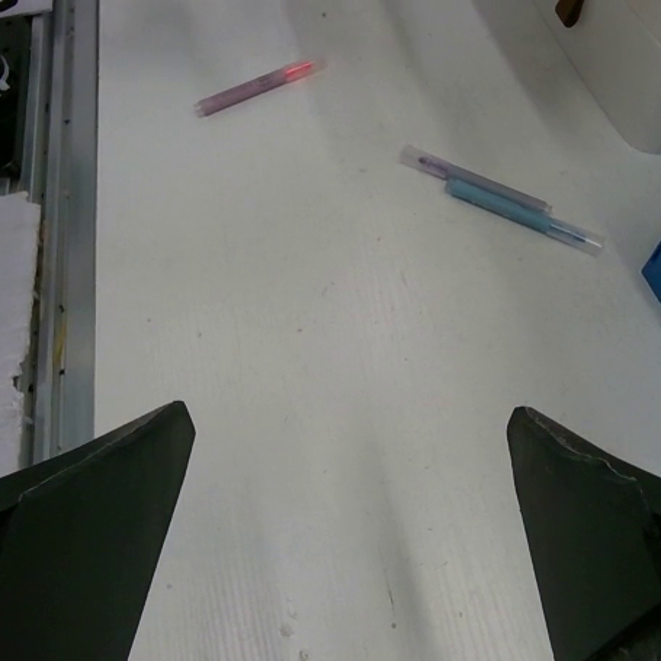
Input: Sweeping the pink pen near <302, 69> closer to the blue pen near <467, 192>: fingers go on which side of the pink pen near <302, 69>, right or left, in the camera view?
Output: Left
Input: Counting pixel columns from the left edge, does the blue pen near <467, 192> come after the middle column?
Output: Yes
